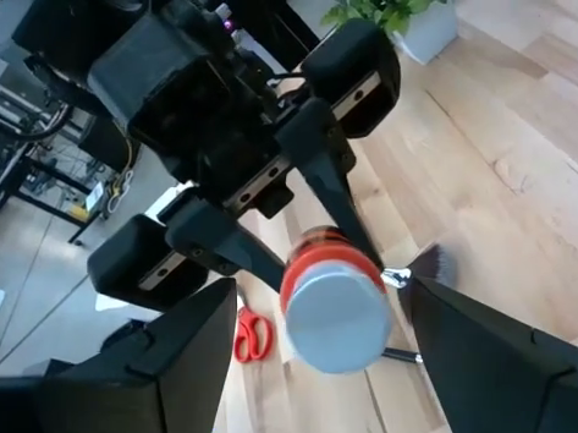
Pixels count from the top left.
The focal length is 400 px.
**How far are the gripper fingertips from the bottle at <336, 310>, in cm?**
0.9cm

